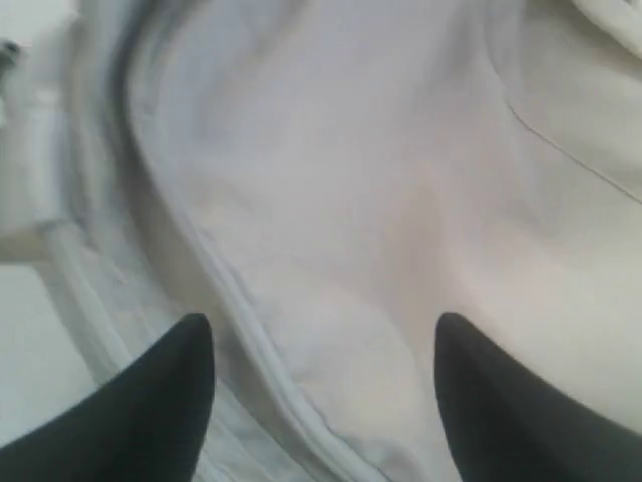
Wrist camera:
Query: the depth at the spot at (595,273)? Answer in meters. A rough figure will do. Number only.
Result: 0.28
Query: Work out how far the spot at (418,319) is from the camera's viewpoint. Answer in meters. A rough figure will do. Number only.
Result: 0.27
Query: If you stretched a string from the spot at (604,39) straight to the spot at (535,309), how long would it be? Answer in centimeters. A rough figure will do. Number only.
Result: 17
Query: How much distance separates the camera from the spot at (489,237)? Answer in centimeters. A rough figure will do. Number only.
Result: 28
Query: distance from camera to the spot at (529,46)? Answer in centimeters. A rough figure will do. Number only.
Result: 30
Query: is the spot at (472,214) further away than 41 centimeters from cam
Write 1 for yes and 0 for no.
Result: 0
